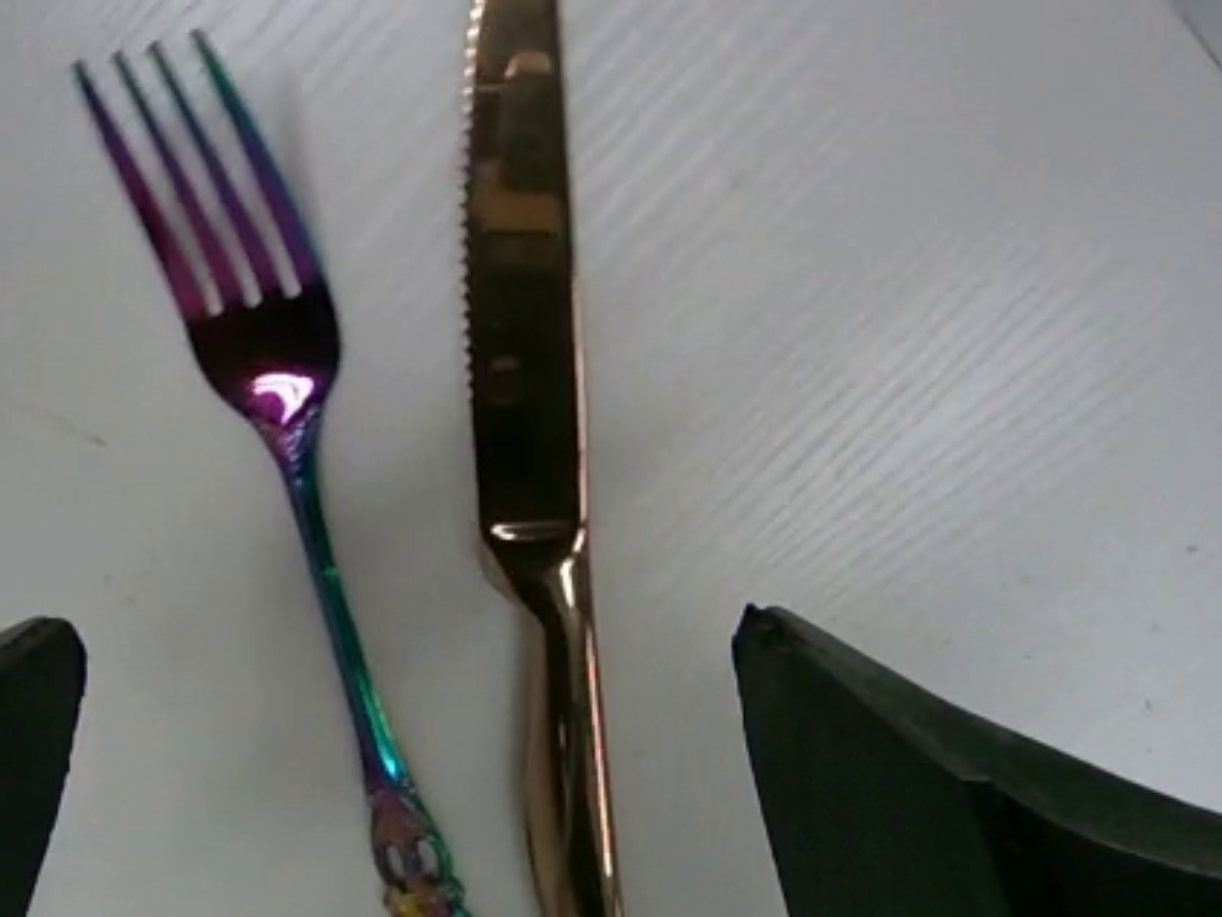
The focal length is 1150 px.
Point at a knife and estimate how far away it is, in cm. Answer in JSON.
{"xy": [521, 265], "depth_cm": 19.7}
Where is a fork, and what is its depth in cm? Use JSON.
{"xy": [262, 338], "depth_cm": 20.2}
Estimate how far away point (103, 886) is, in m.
0.240
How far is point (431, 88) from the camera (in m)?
0.190
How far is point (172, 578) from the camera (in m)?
0.218
